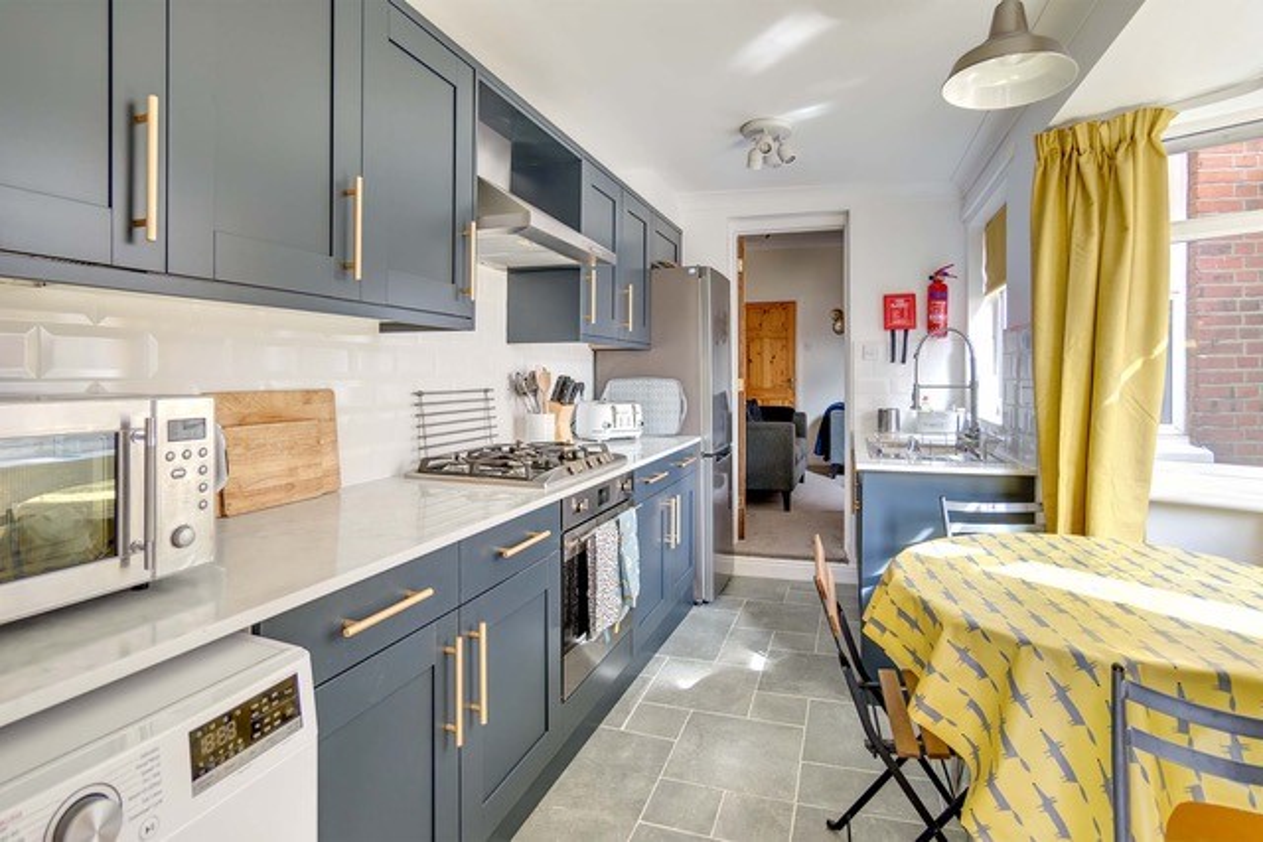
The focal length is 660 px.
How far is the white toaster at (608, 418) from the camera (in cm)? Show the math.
Opposite edges: (574, 420), (643, 422)
True size ≈ 33.5 cm
Size in the image = √((643 - 574)² + (422 - 420)²) = 69 px
Depth = focal length × true size / size in the image = 660 × 33.5 / 69 = 320.4 cm
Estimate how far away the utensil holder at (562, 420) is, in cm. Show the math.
Opposite edges: (562, 403), (559, 442)
True size ≈ 18.0 cm
Size in the image = √((562 - 559)² + (442 - 403)²) = 39 px
Depth = focal length × true size / size in the image = 660 × 18.0 / 39 = 304.6 cm
